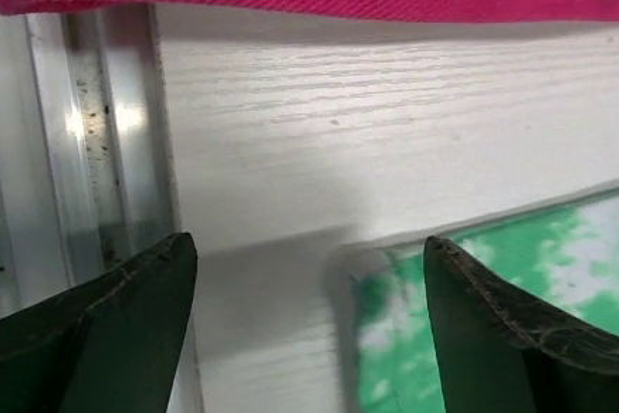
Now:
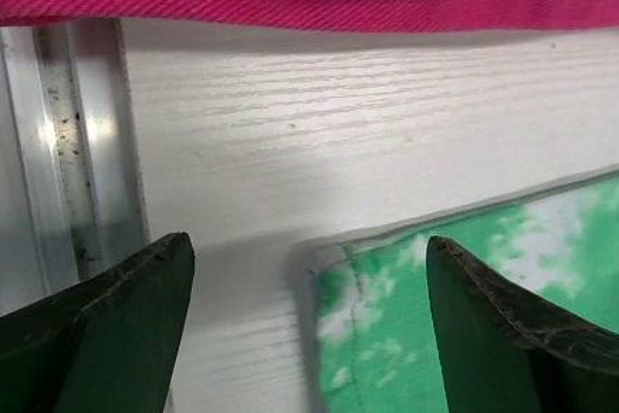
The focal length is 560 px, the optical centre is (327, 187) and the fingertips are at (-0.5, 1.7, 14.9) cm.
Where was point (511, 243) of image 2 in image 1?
[562, 249]
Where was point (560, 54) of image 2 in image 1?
[617, 48]
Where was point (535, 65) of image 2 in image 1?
[591, 60]
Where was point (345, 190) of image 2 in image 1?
[389, 191]
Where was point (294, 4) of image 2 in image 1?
out of view
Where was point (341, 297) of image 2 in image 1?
[385, 306]
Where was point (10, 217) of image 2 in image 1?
[35, 214]
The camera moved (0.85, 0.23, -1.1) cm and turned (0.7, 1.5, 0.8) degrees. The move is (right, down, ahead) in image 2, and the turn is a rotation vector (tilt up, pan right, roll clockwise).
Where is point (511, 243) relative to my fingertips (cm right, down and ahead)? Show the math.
In image 1: (562, 249)
Lens distortion: small
Corrected for the turn = (562, 249) rotated by (-0.7, -1.5, -0.8) degrees = (546, 252)
Disparity in x = 546 - 511 = 35 px
Pixels from centre = 546 - 327 = 219 px
Depth = (focal length × move right - pixels from centre × move ahead) / disparity = (560 × 0.85 - 219 × (-1.1)) / 35 = (476 - (-240.9)) / 35 = 716.9 / 35 = 20.5 cm
Right of the camera = (x - centre x) × depth / focal length = (511 - 327) × 20.5 / 560 = 6.7 cm
Down from the camera = (y - centre y) × depth / focal length = (243 - 187) × 20.5 / 560 = 2.0 cm
From the fingertips = (right, down, depth) - fingertips = (6.7, 2.0, 20.5) - (-0.5, 1.7, 14.9) = (7.2, 0.3, 5.6) cm
Would the fingertips close on that exact spot? no
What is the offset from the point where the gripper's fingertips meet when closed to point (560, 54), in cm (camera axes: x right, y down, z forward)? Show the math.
In image 1: (617, 48)
Lens distortion: small
Corrected for the turn = (617, 48) rotated by (-0.7, -1.5, -0.8) degrees = (596, 53)
Disparity in x = 596 - 560 = 36 px
Pixels from centre = 596 - 327 = 269 px
Depth = (focal length × move right - pixels from centre × move ahead) / disparity = (560 × 0.85 - 269 × (-1.1)) / 36 = (476 - (-295.9)) / 36 = 771.9 / 36 = 21.4 cm
Right of the camera = (x - centre x) × depth / focal length = (560 - 327) × 21.4 / 560 = 8.9 cm
Down from the camera = (y - centre y) × depth / focal length = (54 - 187) × 21.4 / 560 = -5.1 cm
From the fingertips = (right, down, depth) - fingertips = (8.9, -5.1, 21.4) - (-0.5, 1.7, 14.9) = (9.4, -6.8, 6.5) cm
Would the fingertips close on that exact spot? no
